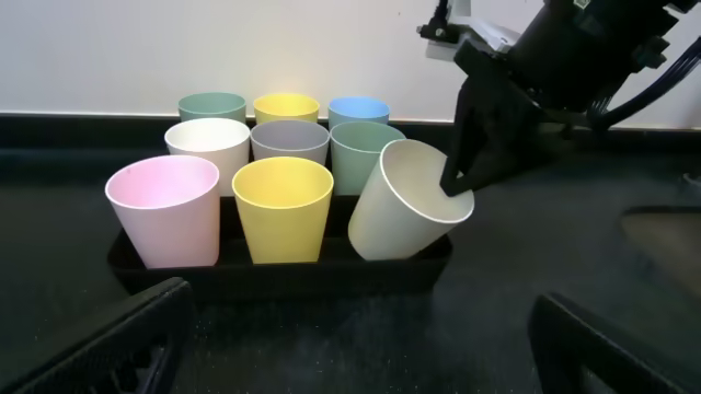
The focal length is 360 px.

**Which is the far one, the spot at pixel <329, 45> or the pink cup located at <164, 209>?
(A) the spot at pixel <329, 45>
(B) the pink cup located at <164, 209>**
A

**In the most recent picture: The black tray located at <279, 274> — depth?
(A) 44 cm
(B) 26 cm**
B

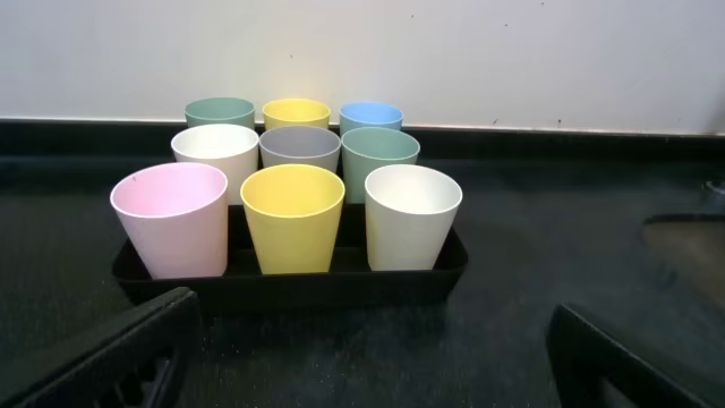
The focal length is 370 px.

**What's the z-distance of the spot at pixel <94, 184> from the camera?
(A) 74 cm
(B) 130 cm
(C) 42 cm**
C

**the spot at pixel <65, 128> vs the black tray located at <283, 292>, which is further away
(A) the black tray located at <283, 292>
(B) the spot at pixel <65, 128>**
B

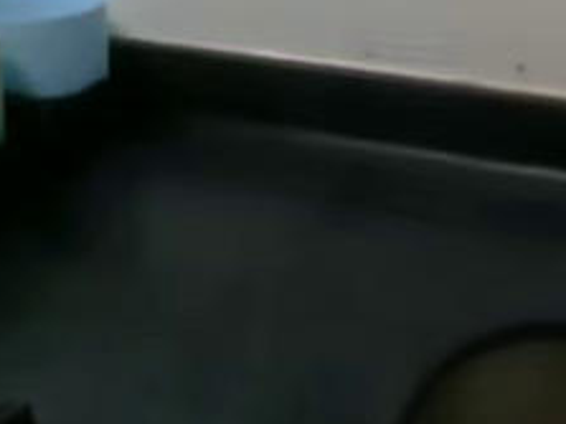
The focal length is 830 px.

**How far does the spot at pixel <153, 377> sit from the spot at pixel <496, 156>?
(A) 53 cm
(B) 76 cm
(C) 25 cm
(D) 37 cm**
C

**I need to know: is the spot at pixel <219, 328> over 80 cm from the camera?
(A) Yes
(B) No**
B

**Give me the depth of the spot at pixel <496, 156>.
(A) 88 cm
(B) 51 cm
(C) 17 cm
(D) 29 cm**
B

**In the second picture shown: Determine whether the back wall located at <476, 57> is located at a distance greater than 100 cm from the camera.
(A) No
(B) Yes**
A

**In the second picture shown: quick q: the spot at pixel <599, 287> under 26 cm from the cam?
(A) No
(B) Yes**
A

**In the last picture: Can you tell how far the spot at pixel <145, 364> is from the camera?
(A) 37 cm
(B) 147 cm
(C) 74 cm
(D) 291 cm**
A

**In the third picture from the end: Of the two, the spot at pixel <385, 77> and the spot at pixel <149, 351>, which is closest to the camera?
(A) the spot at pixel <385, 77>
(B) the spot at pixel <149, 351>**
B

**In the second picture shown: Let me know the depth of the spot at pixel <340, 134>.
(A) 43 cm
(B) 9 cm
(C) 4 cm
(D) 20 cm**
A

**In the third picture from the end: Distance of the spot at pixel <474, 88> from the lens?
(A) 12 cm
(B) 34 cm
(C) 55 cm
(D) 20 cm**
D

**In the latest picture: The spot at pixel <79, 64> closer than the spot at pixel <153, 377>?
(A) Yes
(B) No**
B

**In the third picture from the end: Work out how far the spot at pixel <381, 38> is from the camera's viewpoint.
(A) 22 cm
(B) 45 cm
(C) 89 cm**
B

